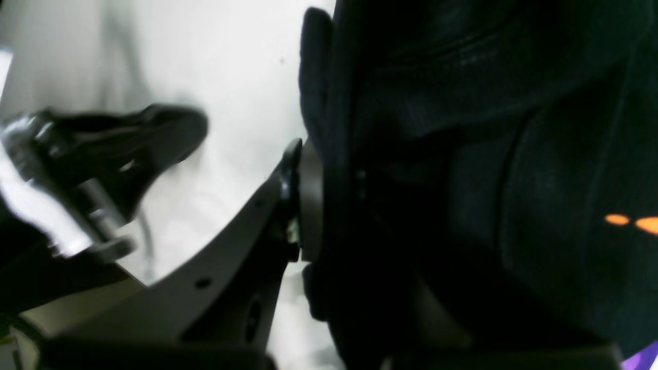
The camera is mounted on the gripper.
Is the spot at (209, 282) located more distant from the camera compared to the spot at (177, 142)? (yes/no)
No
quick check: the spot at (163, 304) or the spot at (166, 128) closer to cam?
The spot at (163, 304)
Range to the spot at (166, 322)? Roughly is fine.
~5 cm
